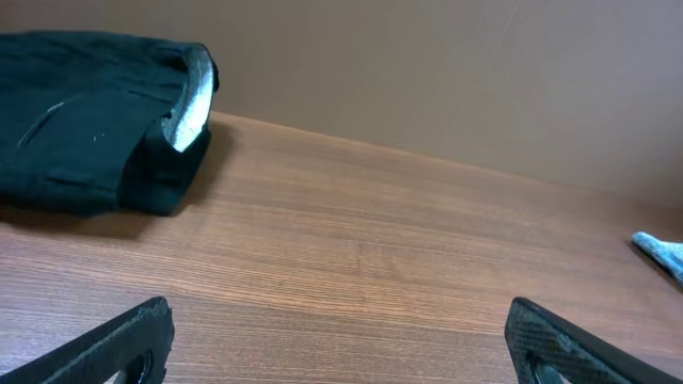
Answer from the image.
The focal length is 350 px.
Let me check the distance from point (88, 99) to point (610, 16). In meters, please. roughly 0.702 meters
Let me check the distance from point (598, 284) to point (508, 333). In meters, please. roughly 0.446 meters
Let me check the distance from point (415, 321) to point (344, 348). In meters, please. roughly 0.077 meters
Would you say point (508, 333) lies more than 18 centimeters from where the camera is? no
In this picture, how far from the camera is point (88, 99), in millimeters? About 346 millimeters from the camera.
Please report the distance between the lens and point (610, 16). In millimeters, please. Depth: 514 millimeters.
